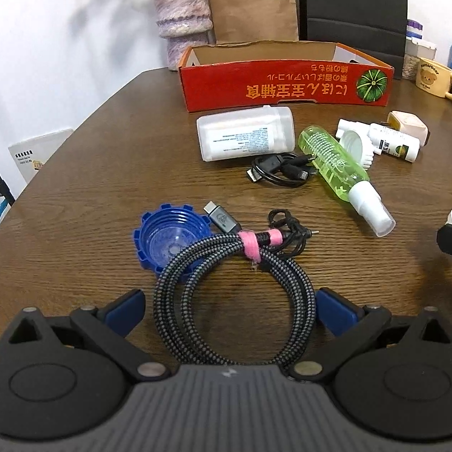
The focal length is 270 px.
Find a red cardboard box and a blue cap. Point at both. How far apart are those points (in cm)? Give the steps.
Red cardboard box: pixel (257, 73), depth ≈ 32.0 cm
Blue cap: pixel (167, 229), depth ≈ 17.5 cm
Offset in the image plane ≈ 22.4 cm
Depth offset = 32.0 - 17.5 = 14.5 cm
Distance = sqrt(offset in the image plane^2 + depth offset^2) = sqrt(22.4^2 + 14.5^2) = 26.7 cm
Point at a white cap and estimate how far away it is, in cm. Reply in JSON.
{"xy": [364, 199], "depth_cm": 17.9}
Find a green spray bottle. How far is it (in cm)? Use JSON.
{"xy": [348, 179], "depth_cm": 19.4}
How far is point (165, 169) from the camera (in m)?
0.265
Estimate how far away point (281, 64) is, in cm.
31.1
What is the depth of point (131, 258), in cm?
19.0
